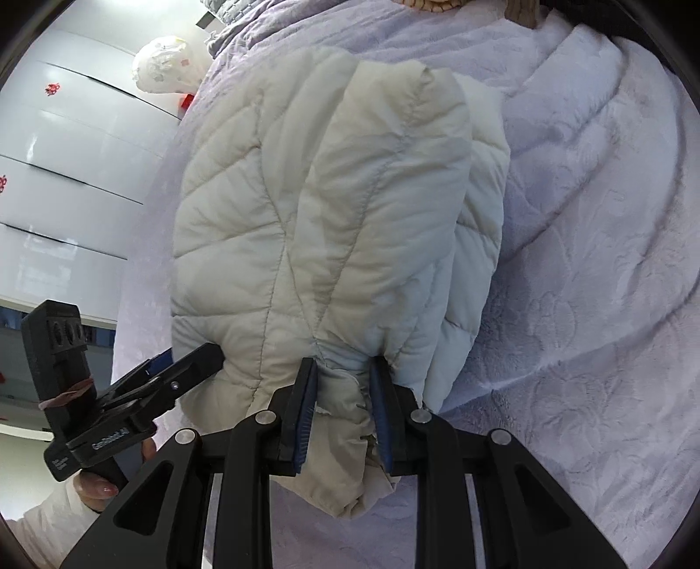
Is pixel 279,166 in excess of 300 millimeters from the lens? no
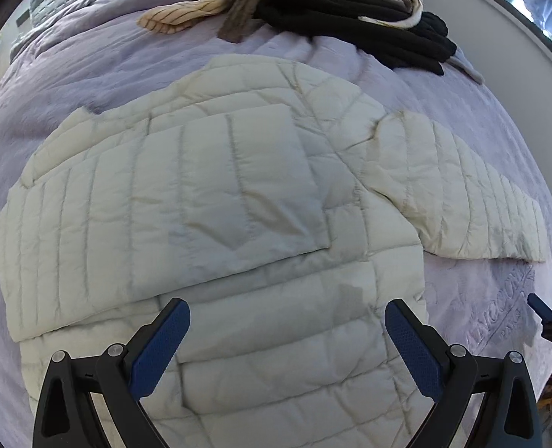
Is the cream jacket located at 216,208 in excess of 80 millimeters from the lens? yes
